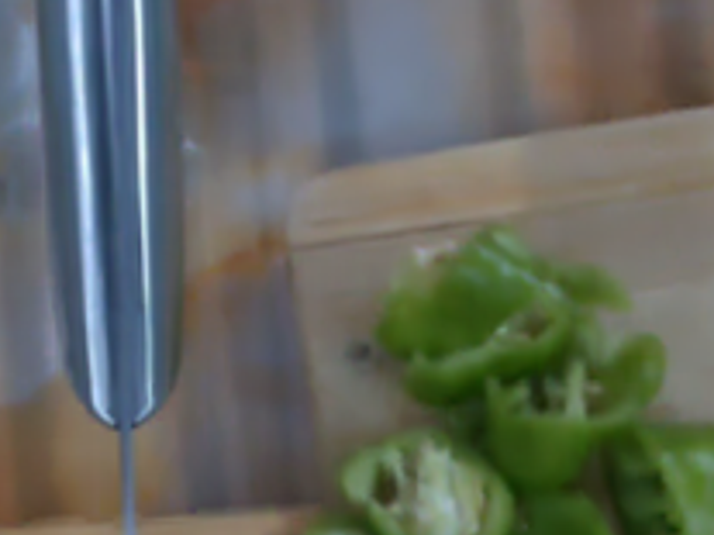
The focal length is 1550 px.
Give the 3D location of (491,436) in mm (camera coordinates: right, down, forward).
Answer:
(29, 36, 338)

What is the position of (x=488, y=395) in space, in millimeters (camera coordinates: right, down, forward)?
(28, 27, 337)

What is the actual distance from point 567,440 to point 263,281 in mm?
83

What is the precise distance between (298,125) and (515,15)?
58 mm

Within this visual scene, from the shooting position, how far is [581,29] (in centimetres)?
38.7

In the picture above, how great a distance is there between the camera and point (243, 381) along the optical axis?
36.6 cm

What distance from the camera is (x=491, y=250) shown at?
333 millimetres

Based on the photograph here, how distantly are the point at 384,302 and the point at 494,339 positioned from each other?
0.030 m

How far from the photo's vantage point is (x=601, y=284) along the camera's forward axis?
0.355 metres

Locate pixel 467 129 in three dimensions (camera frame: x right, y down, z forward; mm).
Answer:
(26, -32, 381)

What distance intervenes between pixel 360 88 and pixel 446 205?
41 millimetres

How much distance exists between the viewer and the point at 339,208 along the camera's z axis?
0.358 meters

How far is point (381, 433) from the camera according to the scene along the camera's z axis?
34.9 centimetres

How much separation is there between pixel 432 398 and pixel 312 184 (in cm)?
5.7

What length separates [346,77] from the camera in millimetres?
381

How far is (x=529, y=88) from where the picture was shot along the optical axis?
38.4 cm

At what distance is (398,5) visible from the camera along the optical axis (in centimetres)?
38.5
